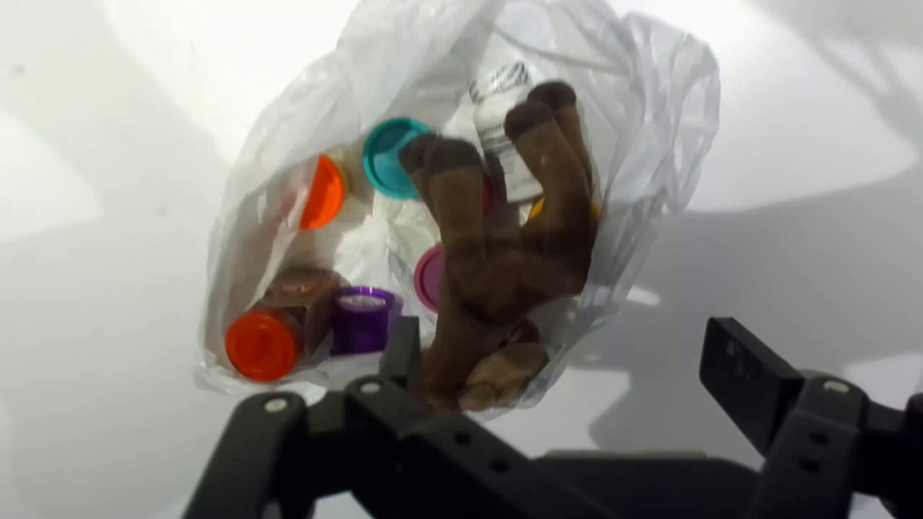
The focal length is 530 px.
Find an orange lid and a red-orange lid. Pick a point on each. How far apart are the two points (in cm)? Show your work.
Orange lid: at (324, 193), depth ≈ 34.5 cm
Red-orange lid: at (261, 345), depth ≈ 31.5 cm
Gap across the image ≈ 9.9 cm
Depth gap = 34.5 - 31.5 = 3.0 cm
Total distance = √(gap across the image² + depth gap²) = √(9.9² + 3.0²) = 10.3 cm
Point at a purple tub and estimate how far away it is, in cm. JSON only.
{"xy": [363, 324], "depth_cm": 38.5}
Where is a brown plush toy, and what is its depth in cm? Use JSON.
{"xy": [504, 282], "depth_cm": 27.0}
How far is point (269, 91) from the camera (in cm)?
38.1
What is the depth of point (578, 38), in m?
0.328
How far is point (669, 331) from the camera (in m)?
0.423
